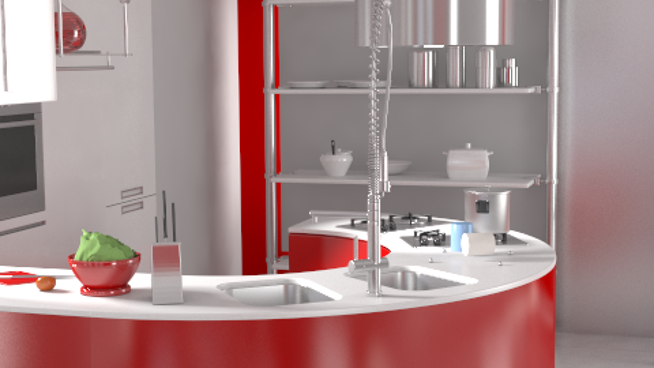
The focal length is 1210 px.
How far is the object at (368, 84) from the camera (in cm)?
687.5
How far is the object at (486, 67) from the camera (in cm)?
662.8
